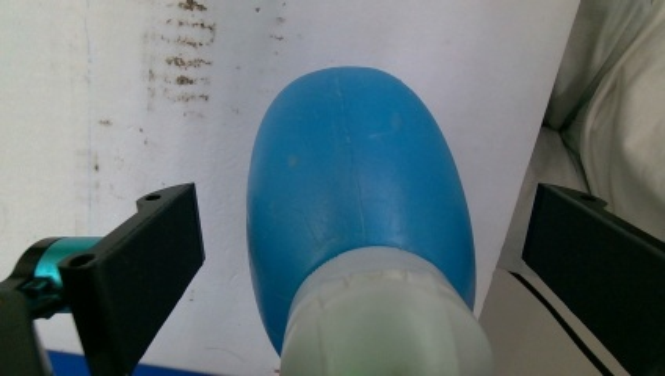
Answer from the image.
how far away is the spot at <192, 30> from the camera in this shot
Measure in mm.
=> 212 mm
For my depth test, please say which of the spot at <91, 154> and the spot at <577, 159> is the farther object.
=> the spot at <577, 159>
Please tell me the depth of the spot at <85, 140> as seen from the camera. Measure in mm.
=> 226 mm
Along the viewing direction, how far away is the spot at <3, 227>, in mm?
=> 239 mm
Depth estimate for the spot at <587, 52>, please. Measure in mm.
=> 333 mm
